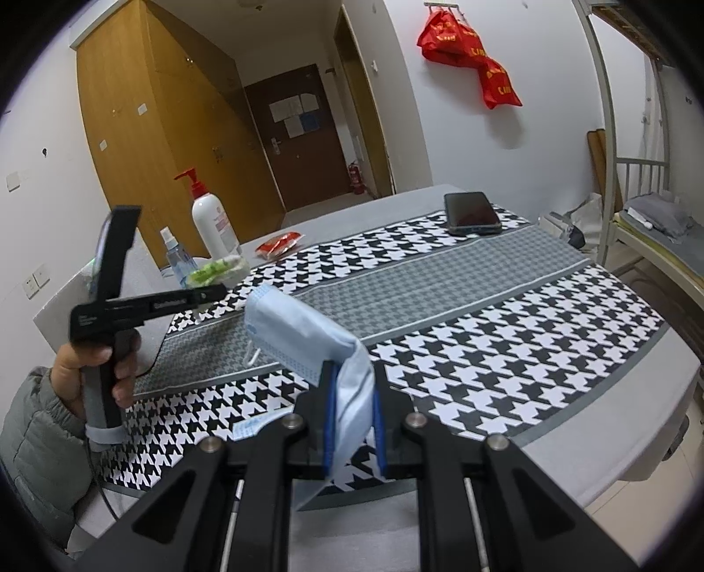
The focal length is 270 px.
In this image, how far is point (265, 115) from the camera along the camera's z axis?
9.664ft

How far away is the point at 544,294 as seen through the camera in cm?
20.9

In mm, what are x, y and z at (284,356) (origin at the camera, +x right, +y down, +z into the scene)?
(-36, 30, 138)

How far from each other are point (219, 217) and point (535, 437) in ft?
1.552

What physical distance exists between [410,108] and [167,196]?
1390 mm

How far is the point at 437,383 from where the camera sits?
0.176 m

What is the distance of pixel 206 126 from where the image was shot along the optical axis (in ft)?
4.916

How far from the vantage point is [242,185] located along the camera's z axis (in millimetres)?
2139

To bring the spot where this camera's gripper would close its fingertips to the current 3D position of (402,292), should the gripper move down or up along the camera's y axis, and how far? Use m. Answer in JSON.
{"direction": "up", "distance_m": 0.043}

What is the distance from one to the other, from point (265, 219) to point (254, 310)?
2.786m

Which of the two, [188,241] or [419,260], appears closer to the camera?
[419,260]

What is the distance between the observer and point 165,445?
176mm

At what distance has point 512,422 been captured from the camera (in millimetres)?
133

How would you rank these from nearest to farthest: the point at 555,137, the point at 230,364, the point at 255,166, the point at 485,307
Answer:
the point at 485,307 < the point at 230,364 < the point at 555,137 < the point at 255,166

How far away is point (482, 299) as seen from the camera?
22.9 centimetres

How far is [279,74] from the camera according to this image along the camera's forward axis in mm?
2621

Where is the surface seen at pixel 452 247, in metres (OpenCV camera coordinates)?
(0.125, -0.065, 0.316)

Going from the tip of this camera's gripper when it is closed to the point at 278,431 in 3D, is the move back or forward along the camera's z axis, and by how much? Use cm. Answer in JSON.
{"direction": "back", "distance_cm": 5.9}

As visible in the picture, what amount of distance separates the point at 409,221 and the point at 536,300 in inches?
10.01

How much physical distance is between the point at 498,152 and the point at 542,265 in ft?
4.377

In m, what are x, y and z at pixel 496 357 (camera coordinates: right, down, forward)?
(0.107, 0.043, 0.176)

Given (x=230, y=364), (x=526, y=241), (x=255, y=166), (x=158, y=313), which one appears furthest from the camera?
(x=255, y=166)

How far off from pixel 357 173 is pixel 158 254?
2836mm

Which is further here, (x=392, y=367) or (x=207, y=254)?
(x=207, y=254)

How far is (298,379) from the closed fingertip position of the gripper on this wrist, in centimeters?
9.9

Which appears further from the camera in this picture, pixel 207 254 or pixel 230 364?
pixel 207 254

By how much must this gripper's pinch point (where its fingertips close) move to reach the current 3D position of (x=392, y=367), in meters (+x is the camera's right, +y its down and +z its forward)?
(0.029, 0.015, 0.069)
